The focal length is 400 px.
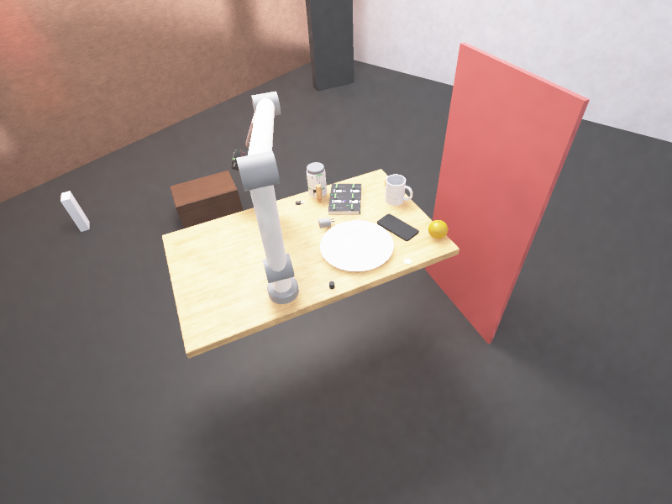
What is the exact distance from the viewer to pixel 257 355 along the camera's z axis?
2.01 meters

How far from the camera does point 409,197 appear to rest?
1.50m

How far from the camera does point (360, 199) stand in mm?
1547

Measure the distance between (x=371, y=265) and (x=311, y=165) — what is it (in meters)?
0.49

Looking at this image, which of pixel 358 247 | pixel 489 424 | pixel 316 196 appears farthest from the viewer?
pixel 489 424

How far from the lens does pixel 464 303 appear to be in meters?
2.08

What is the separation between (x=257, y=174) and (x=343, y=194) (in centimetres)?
75.9

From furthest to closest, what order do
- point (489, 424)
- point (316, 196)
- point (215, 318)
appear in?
point (489, 424)
point (316, 196)
point (215, 318)

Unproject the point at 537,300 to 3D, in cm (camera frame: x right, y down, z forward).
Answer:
(108.6, 26.1, 217.1)

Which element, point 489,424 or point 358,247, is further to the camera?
point 489,424

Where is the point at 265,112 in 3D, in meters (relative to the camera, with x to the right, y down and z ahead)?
(-0.199, -0.390, 1.129)

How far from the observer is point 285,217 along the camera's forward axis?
1516 millimetres

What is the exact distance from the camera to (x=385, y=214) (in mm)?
1501

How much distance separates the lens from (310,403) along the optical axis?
1.82m

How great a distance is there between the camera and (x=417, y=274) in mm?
2346

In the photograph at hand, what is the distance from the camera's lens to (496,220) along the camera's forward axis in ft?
5.37

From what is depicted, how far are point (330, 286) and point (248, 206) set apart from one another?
1802mm

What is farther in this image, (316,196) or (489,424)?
(489,424)

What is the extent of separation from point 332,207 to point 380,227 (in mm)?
207

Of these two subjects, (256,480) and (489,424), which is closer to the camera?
(256,480)

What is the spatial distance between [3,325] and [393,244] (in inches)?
88.76

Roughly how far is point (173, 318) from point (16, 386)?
2.515 feet

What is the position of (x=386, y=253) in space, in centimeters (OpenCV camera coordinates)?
(16.9, 0.4, 133.9)
